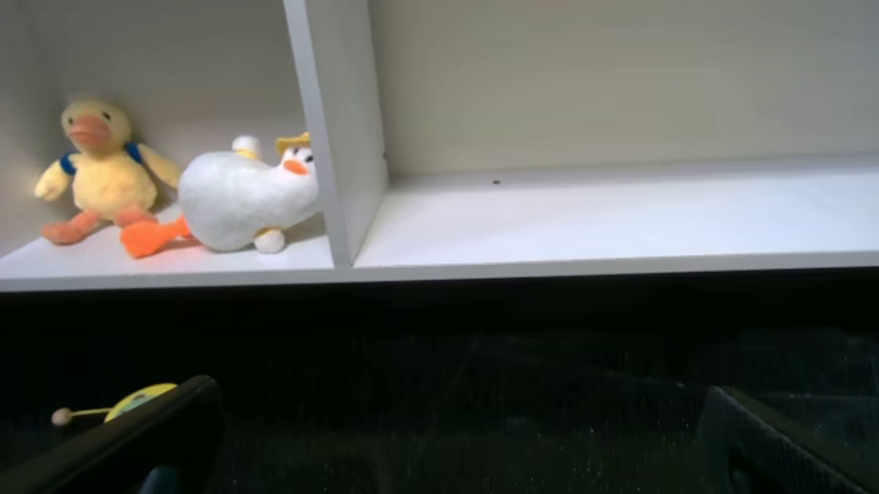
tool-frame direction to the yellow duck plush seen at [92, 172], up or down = down
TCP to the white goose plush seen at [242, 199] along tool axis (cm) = 23.2
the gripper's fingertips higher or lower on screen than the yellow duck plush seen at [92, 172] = lower
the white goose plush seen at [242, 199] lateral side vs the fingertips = left
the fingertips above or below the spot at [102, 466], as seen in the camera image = above
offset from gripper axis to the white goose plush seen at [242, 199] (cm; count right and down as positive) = -14.8, 4.9
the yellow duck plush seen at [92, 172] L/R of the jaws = left
